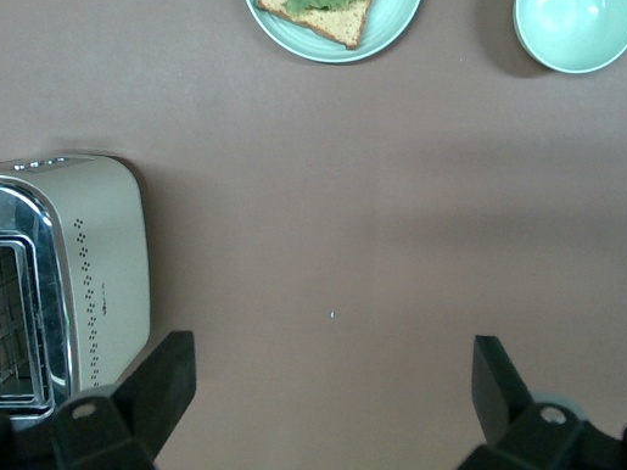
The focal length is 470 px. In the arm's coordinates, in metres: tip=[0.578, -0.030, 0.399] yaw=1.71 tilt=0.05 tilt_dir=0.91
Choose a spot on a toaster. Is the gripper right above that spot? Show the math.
Toaster: pixel (59, 238)
Going straight down, the gripper lands at: (344, 194)
Error right in the image ≈ -0.236 m
Error up in the image ≈ -0.007 m
Image right, in the arm's axes = (cos(yaw), sin(yaw)) = (cos(1.71), sin(1.71)) = (-0.139, 0.990)
Image up, in the arm's axes = (-sin(yaw), cos(yaw)) = (-0.990, -0.139)
Move = error right × image right + error up × image up = -0.236 × (-0.139, 0.990) + (-0.007) × (-0.990, -0.139) = (0.040, -0.233) m
Target = tip + move = (0.578, -0.030) + (0.040, -0.233) = (0.618, -0.263) m
Length of the move = √(0.040² + (-0.233)²) = 0.236 m
Lined up (within 0.02 m)? 0.236 ≥ 0.02, so no
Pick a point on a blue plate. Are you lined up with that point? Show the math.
Blue plate: pixel (397, 1)
Going straight down, the gripper lands at: (344, 194)
Error right in the image ≈ 0.064 m
Error up in the image ≈ 0.216 m
Image right, in the arm's axes = (cos(yaw), sin(yaw)) = (cos(1.71), sin(1.71)) = (-0.139, 0.990)
Image up, in the arm's axes = (-sin(yaw), cos(yaw)) = (-0.990, -0.139)
Move = error right × image right + error up × image up = 0.064 × (-0.139, 0.990) + 0.216 × (-0.990, -0.139) = (-0.223, 0.033) m
Target = tip + move = (0.578, -0.030) + (-0.223, 0.033) = (0.355, 0.003) m
Length of the move = √((-0.223)² + 0.033²) = 0.225 m
Lined up (within 0.02 m)? 0.225 ≥ 0.02, so no
